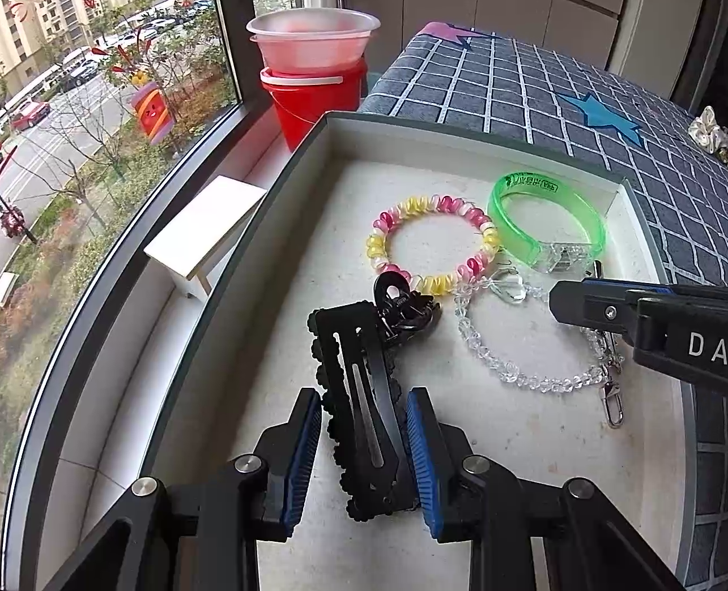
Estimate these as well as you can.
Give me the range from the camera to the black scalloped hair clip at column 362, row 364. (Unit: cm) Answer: 12.7 centimeters
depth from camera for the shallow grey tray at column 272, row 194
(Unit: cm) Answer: 15.9 centimeters
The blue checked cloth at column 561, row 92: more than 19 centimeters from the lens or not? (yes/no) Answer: yes
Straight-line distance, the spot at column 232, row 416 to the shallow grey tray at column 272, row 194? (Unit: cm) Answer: 10.3 centimeters
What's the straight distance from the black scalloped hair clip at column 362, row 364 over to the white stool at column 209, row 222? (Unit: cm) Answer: 70.3 centimeters
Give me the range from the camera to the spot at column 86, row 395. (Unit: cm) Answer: 56.3 centimeters
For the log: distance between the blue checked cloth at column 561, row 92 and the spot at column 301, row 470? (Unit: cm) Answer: 46.1 centimeters
